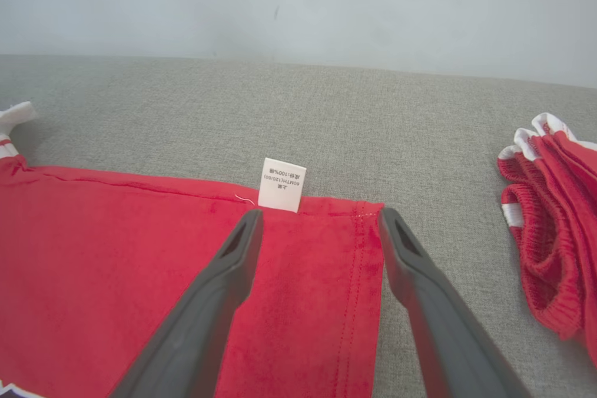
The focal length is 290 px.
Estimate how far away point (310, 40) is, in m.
0.437
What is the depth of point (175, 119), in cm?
25.3
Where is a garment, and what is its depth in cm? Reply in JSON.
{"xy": [101, 241], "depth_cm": 17.6}
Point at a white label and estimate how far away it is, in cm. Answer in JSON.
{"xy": [282, 186], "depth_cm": 17.6}
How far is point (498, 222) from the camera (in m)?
0.193
